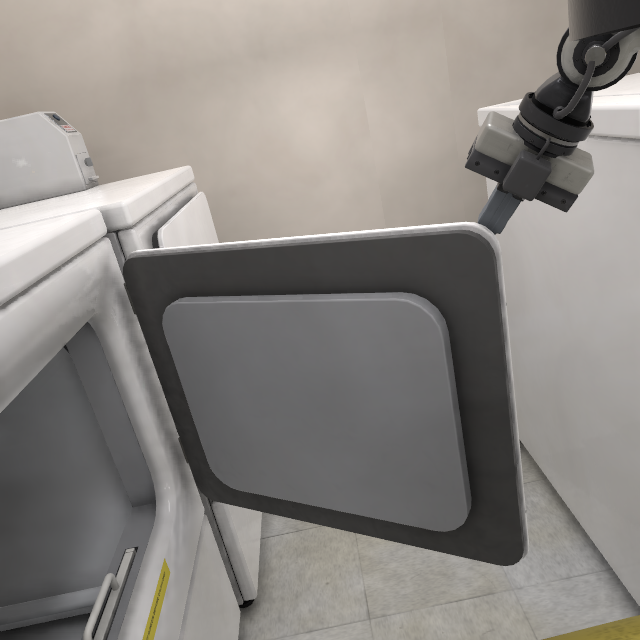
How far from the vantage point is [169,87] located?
183.9 cm

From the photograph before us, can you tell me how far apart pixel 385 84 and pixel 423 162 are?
0.963 ft

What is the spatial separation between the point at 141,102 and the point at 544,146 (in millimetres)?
1661

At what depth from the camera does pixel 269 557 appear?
138.6cm

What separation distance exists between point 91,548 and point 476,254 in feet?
2.714

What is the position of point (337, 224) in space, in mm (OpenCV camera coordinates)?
(64, -349, 2030)

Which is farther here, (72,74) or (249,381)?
(72,74)

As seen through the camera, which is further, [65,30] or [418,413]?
[65,30]

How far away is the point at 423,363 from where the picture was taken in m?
0.649

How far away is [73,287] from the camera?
73.6 cm

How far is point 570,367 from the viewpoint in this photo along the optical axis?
1110mm

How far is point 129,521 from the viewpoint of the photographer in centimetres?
93.7

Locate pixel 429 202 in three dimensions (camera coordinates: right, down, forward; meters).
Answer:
(0.398, -0.427, 2.022)

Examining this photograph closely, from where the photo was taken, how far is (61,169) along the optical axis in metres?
1.419

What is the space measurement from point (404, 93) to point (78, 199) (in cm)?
118.4

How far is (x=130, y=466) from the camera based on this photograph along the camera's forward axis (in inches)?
37.08

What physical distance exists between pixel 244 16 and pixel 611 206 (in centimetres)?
141.3

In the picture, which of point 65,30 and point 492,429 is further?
point 65,30

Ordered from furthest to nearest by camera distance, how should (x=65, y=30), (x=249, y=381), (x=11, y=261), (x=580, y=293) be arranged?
(x=65, y=30), (x=580, y=293), (x=249, y=381), (x=11, y=261)

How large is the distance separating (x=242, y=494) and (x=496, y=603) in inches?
23.32

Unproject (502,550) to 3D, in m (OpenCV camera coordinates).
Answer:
(0.243, 0.306, 0.739)

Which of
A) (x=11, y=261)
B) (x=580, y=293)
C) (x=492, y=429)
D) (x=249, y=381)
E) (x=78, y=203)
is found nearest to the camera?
(x=11, y=261)

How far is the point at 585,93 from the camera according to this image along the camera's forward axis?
48.2 cm
